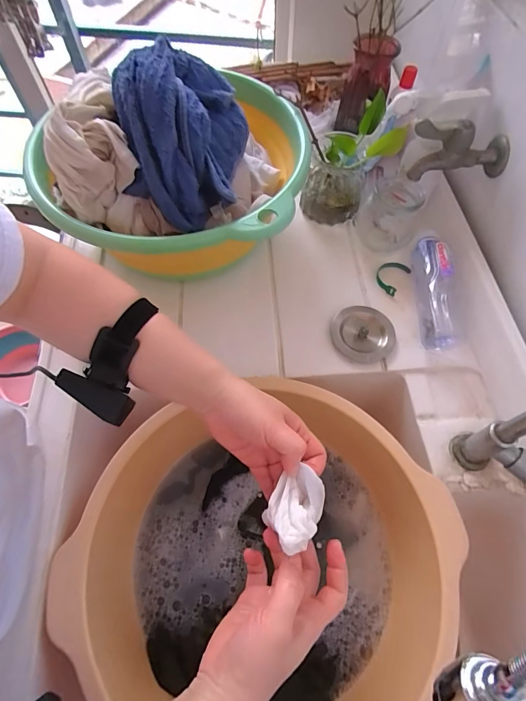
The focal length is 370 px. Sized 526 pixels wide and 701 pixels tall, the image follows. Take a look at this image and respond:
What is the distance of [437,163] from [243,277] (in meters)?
0.303

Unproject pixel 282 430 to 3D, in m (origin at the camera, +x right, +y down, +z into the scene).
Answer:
(0.017, 0.070, 0.326)

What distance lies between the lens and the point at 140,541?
48.1 cm

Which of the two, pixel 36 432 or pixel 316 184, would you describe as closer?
pixel 36 432

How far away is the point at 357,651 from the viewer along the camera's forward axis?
0.425 meters

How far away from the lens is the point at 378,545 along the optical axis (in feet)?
1.572

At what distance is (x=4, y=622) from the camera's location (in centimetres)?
33.0

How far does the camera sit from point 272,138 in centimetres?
56.4

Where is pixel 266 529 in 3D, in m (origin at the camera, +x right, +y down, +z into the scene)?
(0.004, 0.169, 0.352)

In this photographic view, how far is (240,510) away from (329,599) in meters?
0.206

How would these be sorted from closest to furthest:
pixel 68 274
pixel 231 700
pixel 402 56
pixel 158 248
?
pixel 231 700
pixel 68 274
pixel 158 248
pixel 402 56

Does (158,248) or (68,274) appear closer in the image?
(68,274)

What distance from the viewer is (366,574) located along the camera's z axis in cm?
47.0

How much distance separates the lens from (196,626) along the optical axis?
43.7 cm

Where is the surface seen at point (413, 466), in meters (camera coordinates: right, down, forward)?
(0.167, 0.129, 0.414)

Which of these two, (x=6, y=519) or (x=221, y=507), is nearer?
(x=6, y=519)

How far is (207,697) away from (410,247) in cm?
56.4

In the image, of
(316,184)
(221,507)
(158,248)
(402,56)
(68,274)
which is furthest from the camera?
(402,56)

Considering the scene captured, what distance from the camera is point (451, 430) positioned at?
1.514 ft

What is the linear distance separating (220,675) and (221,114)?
546 mm

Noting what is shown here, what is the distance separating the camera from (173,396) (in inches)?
13.97

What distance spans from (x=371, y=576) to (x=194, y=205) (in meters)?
0.494

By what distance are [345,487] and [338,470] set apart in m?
0.023
